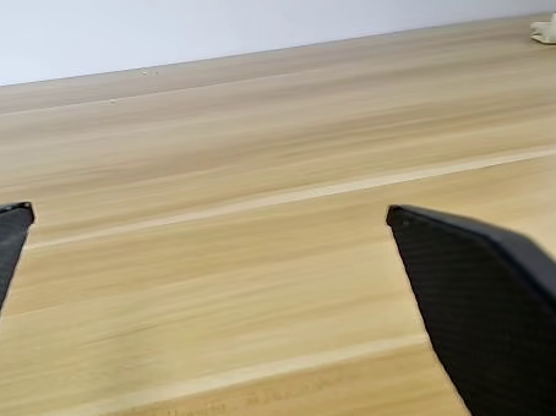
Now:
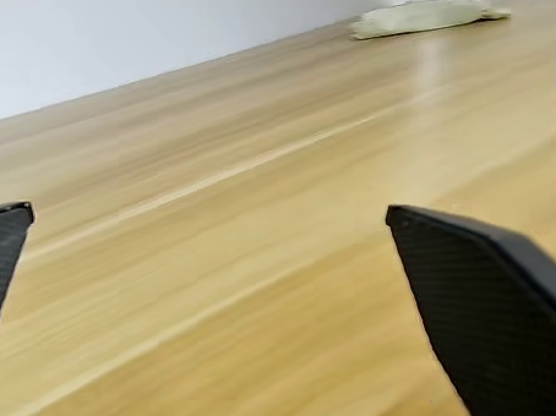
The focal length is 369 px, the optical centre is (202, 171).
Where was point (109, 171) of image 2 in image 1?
[257, 151]
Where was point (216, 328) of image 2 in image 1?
[406, 369]
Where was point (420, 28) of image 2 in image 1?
out of view
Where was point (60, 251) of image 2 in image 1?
[216, 225]
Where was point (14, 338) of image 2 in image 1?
[181, 304]
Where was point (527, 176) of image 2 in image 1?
out of view
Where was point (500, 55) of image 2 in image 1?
out of view
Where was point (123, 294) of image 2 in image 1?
[289, 292]
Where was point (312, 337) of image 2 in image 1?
out of view
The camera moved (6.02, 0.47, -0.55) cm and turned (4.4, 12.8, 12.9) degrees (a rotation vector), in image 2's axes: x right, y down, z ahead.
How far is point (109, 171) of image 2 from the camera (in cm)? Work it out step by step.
Match in image 1: (257, 151)
Lens distortion: small
Without the rotation = (257, 151) rotated by (-4.4, -12.8, -12.9) degrees = (172, 177)
Disparity in x = 172 - 109 = 63 px
Pixels from centre = 172 - 202 = -30 px
Depth = (focal length · move right - pixels from centre · move ahead) / disparity = (369 · 6.02 - (-30) · (-0.55)) / 63 = (2221.38 - 16.5) / 63 = 2204.88 / 63 = 35.0 cm
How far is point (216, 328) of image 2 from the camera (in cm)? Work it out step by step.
Match in image 1: (406, 369)
Lens distortion: small
Without the rotation = (406, 369) rotated by (-4.4, -12.8, -12.9) degrees = (353, 345)
Disparity in x = 353 - 216 = 137 px
Pixels from centre = 353 - 202 = 151 px
Depth = (focal length · move right - pixels from centre · move ahead) / disparity = (369 · 6.02 - 151 · (-0.55)) / 137 = (2221.38 - (-83.05)) / 137 = 2304.43 / 137 = 16.8 cm
